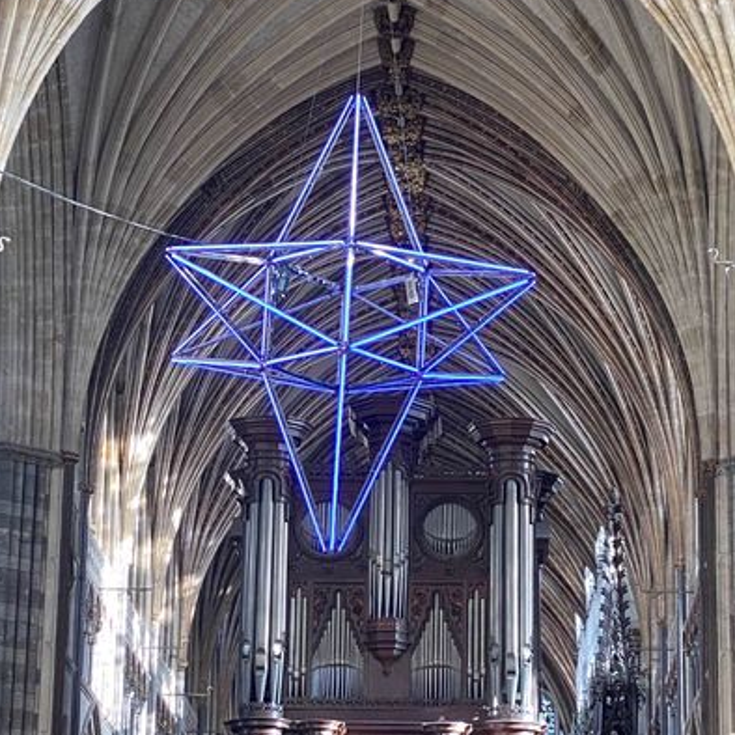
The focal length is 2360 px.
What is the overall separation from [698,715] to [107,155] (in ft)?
38.9

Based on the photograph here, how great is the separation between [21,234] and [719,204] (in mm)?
10241

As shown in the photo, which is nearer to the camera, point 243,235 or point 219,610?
point 243,235

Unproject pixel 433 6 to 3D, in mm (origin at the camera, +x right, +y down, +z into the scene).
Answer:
(1006, -5482, 35757)

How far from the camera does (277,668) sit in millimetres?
37870

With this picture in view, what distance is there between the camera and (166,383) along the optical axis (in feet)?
143

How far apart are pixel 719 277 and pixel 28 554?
10.7 meters

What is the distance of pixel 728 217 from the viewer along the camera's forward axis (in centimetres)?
3438

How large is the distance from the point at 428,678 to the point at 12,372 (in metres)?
8.76

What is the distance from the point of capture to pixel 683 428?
40.8m

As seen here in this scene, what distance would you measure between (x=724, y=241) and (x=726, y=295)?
821 mm

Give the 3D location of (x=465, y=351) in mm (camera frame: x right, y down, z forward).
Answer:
(2001, -324, 48211)

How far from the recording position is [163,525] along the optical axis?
4751cm

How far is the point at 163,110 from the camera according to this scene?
116ft

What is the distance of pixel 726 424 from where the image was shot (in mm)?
33181

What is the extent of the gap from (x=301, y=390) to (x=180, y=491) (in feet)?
16.0

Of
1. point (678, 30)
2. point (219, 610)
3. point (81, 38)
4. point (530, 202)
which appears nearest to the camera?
point (678, 30)

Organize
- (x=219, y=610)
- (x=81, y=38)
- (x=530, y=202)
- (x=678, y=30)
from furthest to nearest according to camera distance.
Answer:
1. (x=219, y=610)
2. (x=530, y=202)
3. (x=81, y=38)
4. (x=678, y=30)

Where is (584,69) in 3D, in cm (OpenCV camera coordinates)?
(324, -443, 3508)

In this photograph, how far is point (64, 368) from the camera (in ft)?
114

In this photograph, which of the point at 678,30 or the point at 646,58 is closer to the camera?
the point at 678,30

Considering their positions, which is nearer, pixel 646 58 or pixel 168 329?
pixel 646 58

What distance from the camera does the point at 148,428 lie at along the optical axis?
43.1 meters
